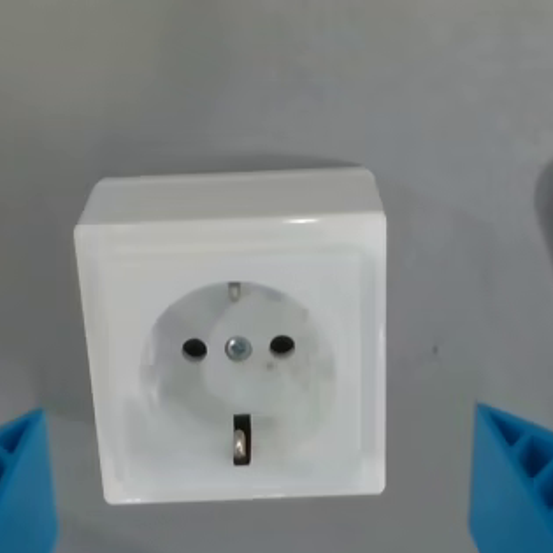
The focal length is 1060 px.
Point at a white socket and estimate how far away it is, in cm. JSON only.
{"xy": [236, 285], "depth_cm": 21.9}
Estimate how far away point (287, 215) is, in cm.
20.9
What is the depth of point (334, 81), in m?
0.238
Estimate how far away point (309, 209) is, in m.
0.211
